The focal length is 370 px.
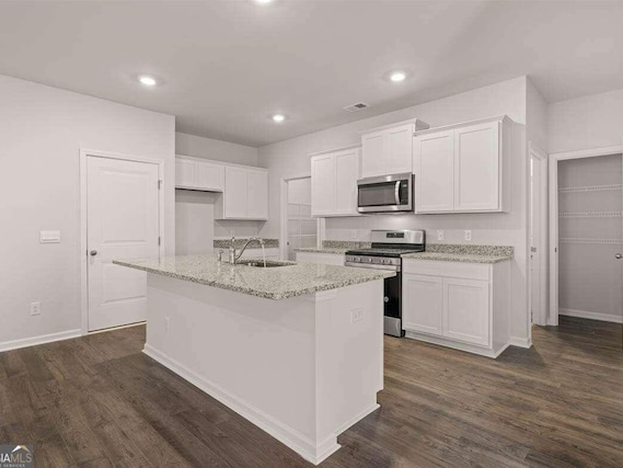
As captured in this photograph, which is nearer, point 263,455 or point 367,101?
point 263,455

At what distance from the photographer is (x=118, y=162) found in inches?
169

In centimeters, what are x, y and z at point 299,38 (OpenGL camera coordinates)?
(-9, 152, -286)

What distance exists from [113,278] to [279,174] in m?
3.06

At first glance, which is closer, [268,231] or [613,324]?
[613,324]

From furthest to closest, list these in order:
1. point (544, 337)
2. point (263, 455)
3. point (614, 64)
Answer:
point (544, 337)
point (614, 64)
point (263, 455)

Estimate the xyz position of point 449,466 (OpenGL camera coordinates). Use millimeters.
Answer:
(684, -1150, -1805)

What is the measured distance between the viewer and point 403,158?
161 inches

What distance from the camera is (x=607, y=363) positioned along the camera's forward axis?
3.11 m

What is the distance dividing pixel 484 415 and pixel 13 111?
480 cm

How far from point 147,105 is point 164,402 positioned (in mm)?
3409

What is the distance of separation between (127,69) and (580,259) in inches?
221

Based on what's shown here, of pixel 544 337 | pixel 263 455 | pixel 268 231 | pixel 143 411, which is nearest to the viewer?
pixel 263 455

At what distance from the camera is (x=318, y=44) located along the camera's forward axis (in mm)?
2941

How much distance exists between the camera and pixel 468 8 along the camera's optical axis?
2.45m

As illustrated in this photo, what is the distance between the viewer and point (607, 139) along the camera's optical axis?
3933 mm

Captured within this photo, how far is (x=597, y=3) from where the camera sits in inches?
95.6

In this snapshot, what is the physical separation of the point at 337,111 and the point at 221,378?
11.3 feet

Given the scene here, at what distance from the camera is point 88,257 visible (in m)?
4.06

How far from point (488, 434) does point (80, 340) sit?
12.7 feet

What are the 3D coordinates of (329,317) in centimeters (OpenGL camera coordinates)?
(10, -45, -199)

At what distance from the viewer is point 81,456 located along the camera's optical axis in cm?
192

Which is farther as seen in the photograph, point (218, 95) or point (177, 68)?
point (218, 95)
